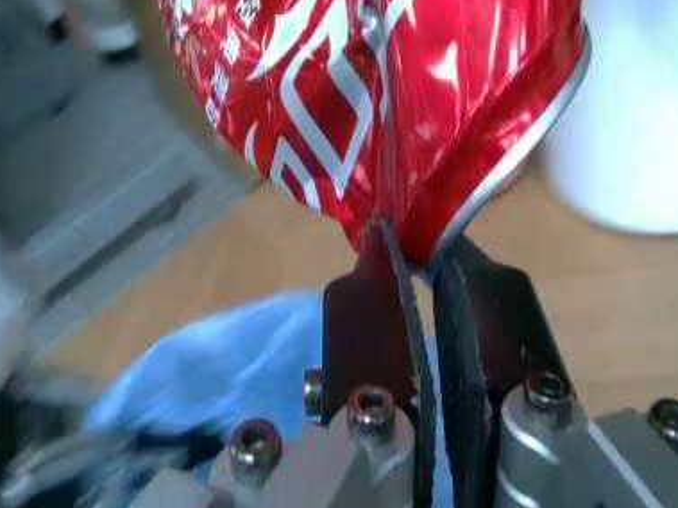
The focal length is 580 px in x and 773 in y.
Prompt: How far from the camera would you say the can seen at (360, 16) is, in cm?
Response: 11.7 cm

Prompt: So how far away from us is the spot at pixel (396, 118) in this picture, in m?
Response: 0.111 m

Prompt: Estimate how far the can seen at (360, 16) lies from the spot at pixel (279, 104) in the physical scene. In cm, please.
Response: 2.9 cm

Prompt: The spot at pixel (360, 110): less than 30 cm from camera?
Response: yes

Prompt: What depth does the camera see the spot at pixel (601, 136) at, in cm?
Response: 77.6 cm

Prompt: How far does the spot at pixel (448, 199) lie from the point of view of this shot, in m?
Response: 0.107 m

